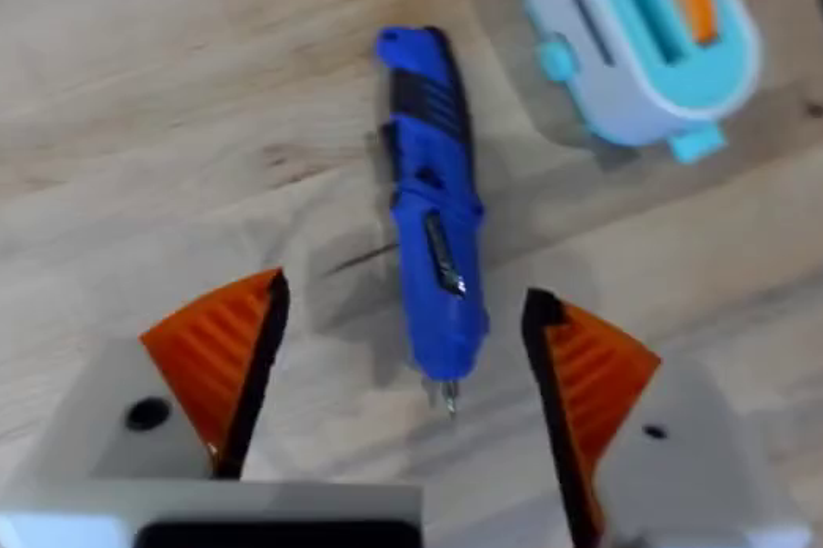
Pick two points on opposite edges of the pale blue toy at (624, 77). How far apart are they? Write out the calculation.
Real size ≈ 10.5 cm
Edge pixels: (549, 77), (757, 77)
Size in pixels = 757 − 549 = 208 px
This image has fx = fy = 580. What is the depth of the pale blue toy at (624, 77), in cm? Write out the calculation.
Depth = focal length × real size / size in pixels = 580 × 10.5 / 208 = 29.3 cm
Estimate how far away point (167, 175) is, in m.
0.351
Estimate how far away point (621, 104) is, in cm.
30.3
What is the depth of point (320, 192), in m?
0.357
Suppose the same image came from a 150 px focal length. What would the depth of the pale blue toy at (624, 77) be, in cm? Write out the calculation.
Depth = focal length × real size / size in pixels = 150 × 10.5 / 208 = 7.6 cm
